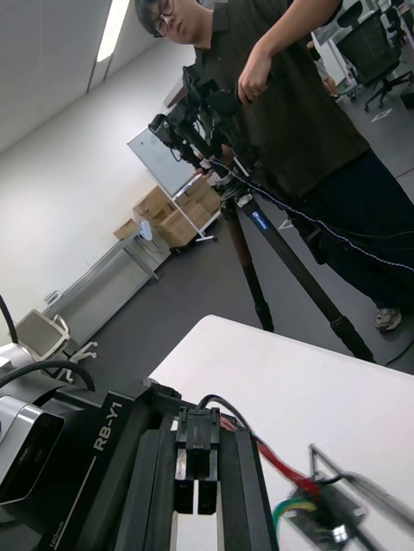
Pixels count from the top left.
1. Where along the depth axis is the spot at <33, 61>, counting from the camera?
About 3.57 metres
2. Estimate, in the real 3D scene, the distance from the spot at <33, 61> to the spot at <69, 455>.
About 4.49 metres
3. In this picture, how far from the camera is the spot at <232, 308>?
About 2.86 metres
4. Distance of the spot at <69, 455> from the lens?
About 0.20 metres
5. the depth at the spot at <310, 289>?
About 0.94 metres
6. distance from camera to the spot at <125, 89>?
About 5.30 metres
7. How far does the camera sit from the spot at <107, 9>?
About 3.78 metres
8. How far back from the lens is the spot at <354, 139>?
About 1.14 metres
